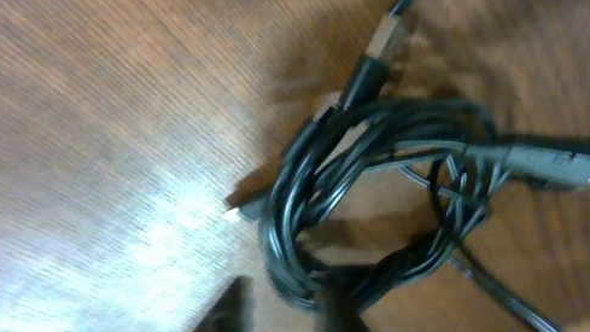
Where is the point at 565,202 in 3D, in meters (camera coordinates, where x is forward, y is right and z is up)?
(0.197, 0.136, -0.018)

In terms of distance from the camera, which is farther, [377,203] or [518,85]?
[377,203]

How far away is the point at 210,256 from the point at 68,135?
76mm

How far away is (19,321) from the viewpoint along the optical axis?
172 mm

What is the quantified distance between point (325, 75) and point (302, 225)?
5.2 cm

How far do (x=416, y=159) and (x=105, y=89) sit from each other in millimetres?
106

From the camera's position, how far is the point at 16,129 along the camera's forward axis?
0.121 m

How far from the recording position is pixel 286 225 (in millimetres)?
134

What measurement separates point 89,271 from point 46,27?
10.1cm

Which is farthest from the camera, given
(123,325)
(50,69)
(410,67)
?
(123,325)

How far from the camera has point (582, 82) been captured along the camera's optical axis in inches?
6.02

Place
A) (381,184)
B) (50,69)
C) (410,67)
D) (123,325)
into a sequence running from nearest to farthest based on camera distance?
(50,69) → (410,67) → (381,184) → (123,325)

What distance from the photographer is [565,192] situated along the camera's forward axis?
0.192 meters

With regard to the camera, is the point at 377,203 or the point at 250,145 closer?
the point at 250,145

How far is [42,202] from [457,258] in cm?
19.2

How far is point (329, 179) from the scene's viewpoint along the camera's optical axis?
0.420ft

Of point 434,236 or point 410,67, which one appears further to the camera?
point 434,236

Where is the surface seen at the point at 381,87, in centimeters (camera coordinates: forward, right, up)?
(13.0, 2.9, 2.6)

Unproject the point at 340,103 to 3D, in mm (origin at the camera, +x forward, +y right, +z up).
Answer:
(125, 15, 20)

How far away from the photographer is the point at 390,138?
0.124 meters

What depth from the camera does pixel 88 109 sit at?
0.121 meters

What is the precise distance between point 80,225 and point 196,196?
45 millimetres

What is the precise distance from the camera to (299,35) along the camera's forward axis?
0.395 ft
